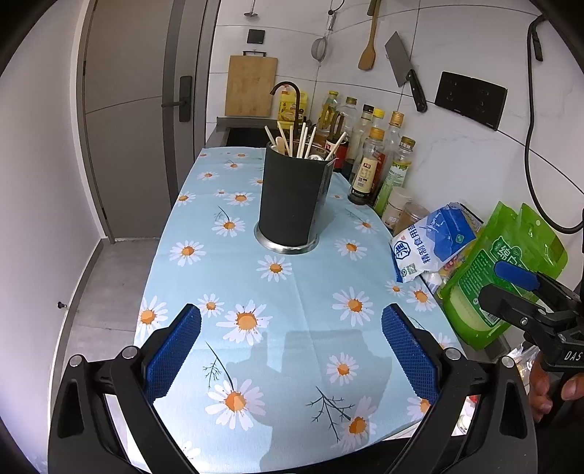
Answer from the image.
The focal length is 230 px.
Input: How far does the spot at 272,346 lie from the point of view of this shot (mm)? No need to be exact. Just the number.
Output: 248
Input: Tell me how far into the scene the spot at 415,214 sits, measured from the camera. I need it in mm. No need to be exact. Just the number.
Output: 397
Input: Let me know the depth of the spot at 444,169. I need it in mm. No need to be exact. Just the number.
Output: 372
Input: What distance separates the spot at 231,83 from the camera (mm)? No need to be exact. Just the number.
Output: 944
